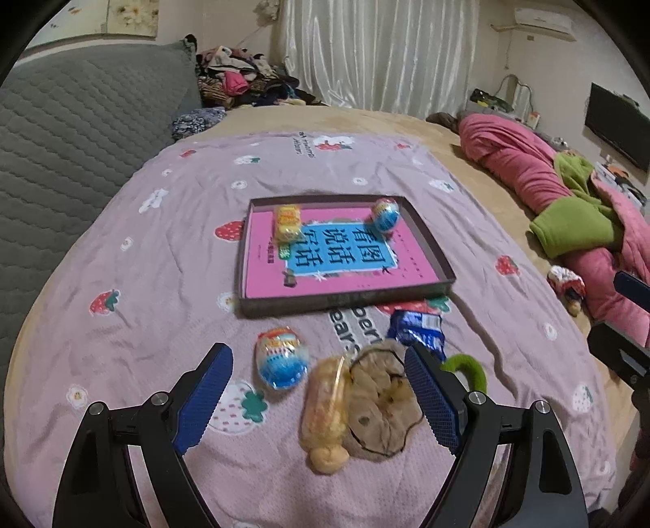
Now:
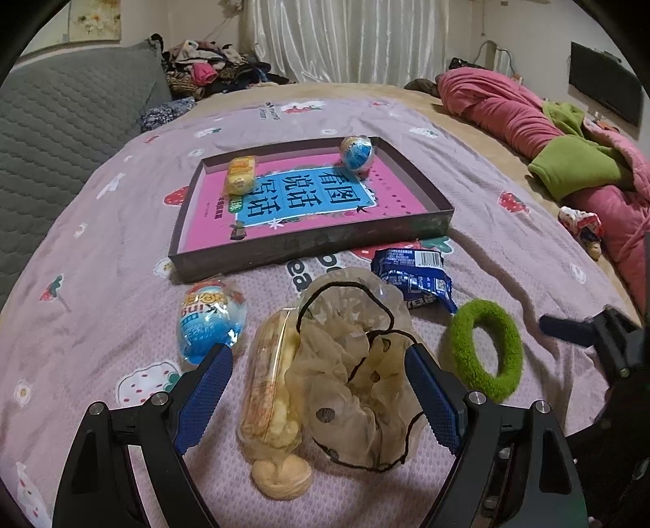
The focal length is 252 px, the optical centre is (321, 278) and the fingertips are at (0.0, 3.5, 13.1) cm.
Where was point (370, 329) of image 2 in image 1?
[391, 373]
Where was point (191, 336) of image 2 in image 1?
[278, 370]
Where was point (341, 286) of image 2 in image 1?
[381, 351]
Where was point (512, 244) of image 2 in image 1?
[497, 306]
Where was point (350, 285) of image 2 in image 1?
[385, 350]
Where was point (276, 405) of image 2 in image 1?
[335, 414]
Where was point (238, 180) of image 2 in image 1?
[288, 231]
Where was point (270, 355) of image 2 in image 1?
[331, 384]
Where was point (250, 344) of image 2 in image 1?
[305, 372]
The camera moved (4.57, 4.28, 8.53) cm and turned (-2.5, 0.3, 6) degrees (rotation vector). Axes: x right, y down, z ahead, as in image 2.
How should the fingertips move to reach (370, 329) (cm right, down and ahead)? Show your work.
In image 1: (391, 373)
Lens distortion: too large to triangulate
Estimated depth ≈ 12.7 cm
Right of the camera = (x - centre x) · depth / focal length = (370 - 321) · 12.7 / 252 = 2.5 cm
Down from the camera = (y - centre y) · depth / focal length = (329 - 278) · 12.7 / 252 = 2.6 cm
From the fingertips = (right, down, depth) - fingertips = (2.5, 2.6, 12.7) - (0.0, 3.5, 13.1) = (2.5, -0.9, -0.4) cm
Would the fingertips close on that exact spot? maybe
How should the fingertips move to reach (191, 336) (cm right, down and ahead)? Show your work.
In image 1: (278, 370)
Lens distortion: too large to triangulate
Estimated depth ≈ 13.7 cm
Right of the camera ≈ -7.9 cm
Down from the camera ≈ 3.6 cm
From the fingertips = (right, down, depth) - fingertips = (-7.9, 3.6, 13.7) - (0.0, 3.5, 13.1) = (-7.9, 0.1, 0.6) cm
Would the fingertips close on that exact spot? no
